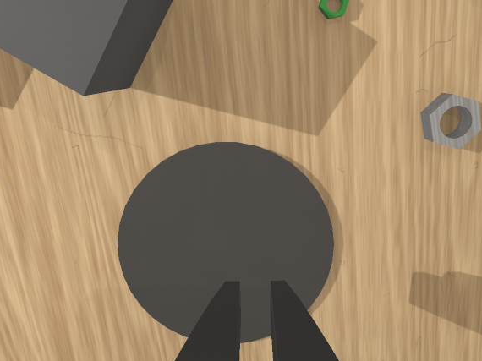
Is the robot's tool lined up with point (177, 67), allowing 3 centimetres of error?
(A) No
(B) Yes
(A)
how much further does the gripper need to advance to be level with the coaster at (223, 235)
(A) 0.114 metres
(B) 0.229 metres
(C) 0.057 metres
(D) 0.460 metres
(C)
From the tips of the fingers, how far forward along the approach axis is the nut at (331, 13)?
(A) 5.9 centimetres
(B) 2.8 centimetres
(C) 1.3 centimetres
(A)
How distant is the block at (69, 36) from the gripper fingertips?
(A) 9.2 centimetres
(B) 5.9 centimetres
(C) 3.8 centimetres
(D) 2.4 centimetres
(A)
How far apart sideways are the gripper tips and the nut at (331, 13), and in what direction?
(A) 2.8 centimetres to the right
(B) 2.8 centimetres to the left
(A)
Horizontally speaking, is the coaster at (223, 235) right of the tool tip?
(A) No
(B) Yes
(A)
